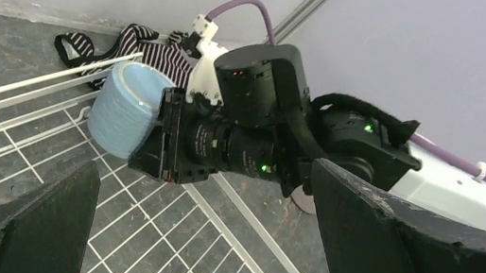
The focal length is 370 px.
1. How far forward until the jaws are level with the light blue mug at (x=124, y=110)?
A) 35.2 centimeters B) 9.9 centimeters C) 66.3 centimeters D) 18.7 centimeters
D
2. From the wrist camera, does the light blue mug at (x=124, y=110) show up left or right of the gripper?
A) left B) right
A
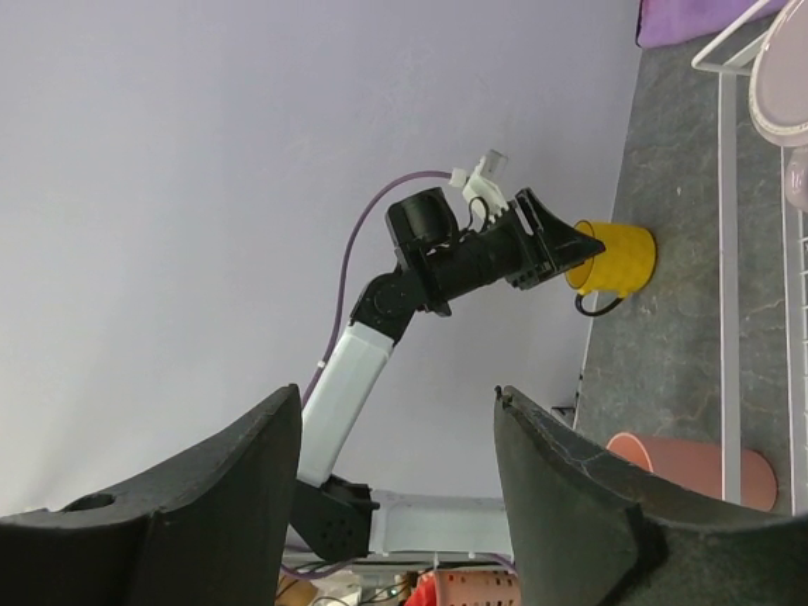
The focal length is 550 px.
3. How far forward until the jaws are level with the pink mug at (x=801, y=85)?
A) 39.5 centimeters B) 14.5 centimeters C) 23.9 centimeters
C
4. From the wrist camera, does the pink mug at (x=801, y=85) show up left or right of the gripper?
A) left B) right
B
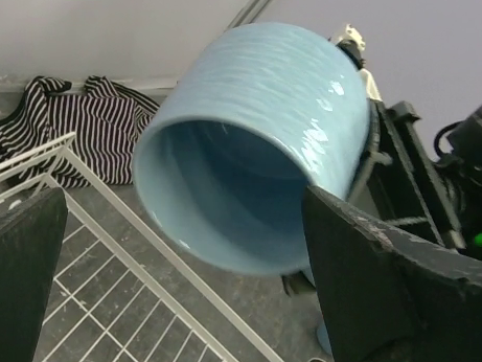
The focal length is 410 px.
5. How far forward until the jaws are level with the light blue mug at (x=267, y=117)?
A) 1.2 centimeters B) 2.3 centimeters
B
6. From the wrist camera, does the light blue mug at (x=267, y=117) show up left or right of the gripper?
A) left B) right
B
